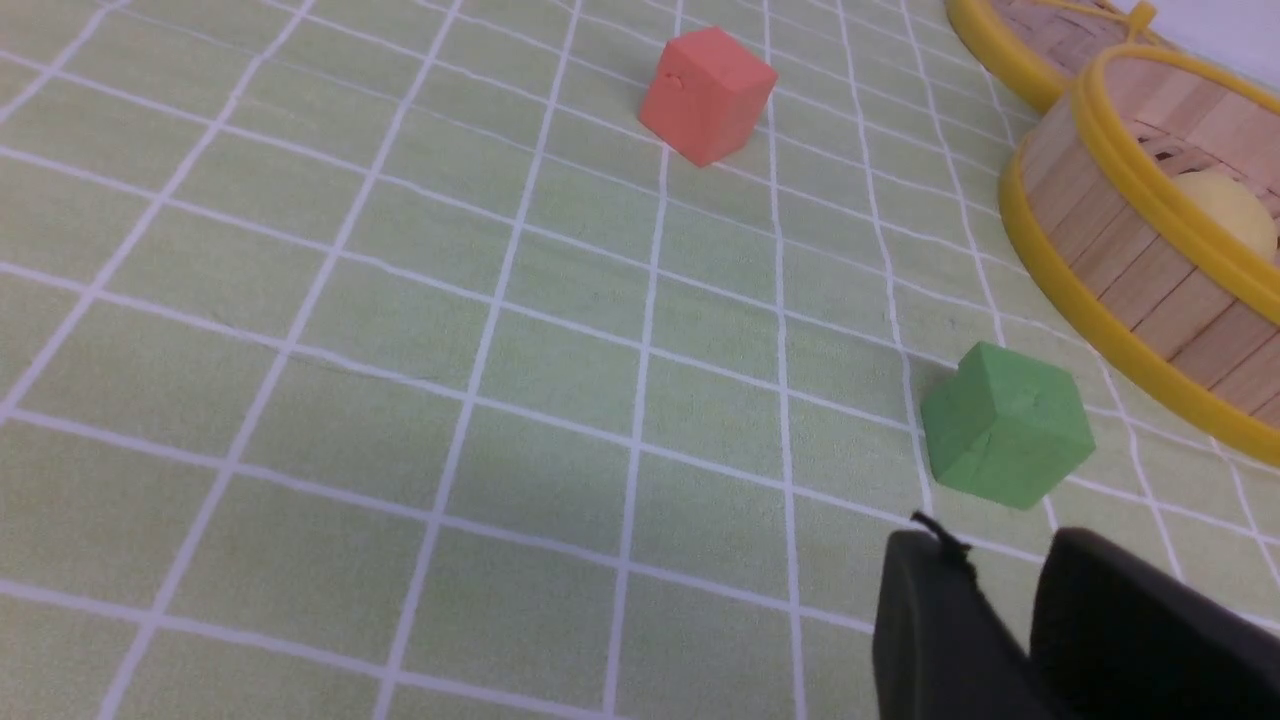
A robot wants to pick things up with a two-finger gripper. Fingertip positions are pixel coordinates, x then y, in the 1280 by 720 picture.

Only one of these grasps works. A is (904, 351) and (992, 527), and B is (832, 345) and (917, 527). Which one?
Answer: A

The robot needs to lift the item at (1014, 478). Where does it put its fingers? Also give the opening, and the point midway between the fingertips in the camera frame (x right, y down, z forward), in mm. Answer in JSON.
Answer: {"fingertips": [[875, 392], [1090, 484]], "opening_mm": 81, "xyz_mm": [112, 23, 301]}

